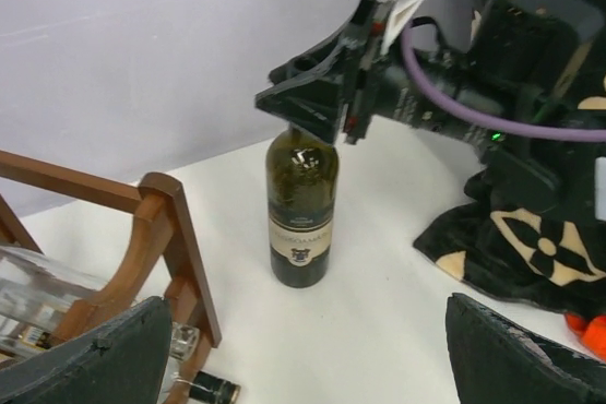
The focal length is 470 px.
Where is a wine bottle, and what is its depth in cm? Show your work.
Location: (300, 157)
Endpoints: (269, 207), (333, 207)
Apparent span = 333 − 269 = 64 px
True span ≈ 6.6 cm
Depth = focal length × true span / apparent span = 470 × 6.6 / 64 = 48.5 cm
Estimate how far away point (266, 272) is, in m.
0.613
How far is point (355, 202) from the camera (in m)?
0.688
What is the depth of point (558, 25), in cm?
28.1
